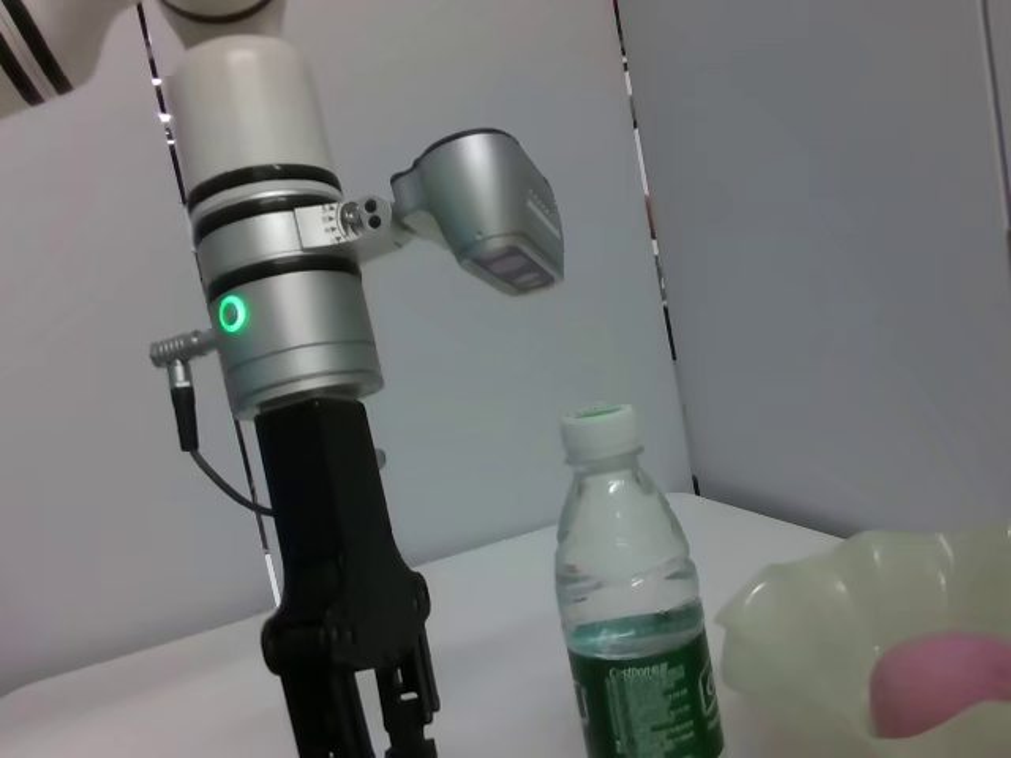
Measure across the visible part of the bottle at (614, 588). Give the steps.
True size ≈ 5.9 cm
Opposite edges: (557, 597), (698, 575)
Apparent size = √((698 - 557)² + (597 - 575)²) = 143 px
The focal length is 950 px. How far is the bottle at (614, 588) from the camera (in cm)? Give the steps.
Distance = focal length × true size / apparent size = 950 × 5.9 / 143 = 39.2 cm
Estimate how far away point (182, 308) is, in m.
0.77
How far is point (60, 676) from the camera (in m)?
0.73
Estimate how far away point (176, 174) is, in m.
0.76
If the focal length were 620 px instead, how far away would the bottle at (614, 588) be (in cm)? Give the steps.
Distance = focal length × true size / apparent size = 620 × 5.9 / 143 = 25.6 cm
